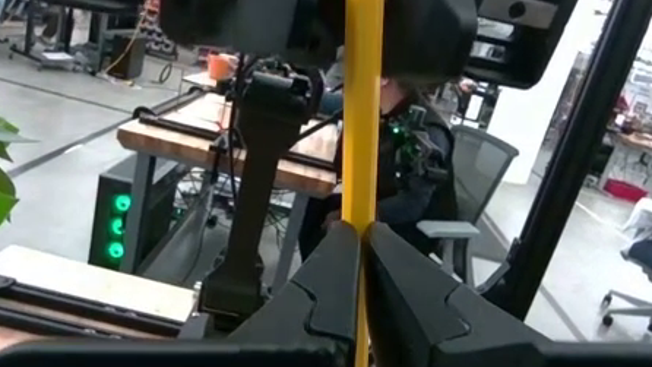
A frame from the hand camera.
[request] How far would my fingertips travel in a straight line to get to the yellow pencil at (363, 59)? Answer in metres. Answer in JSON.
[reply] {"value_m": 0.04}
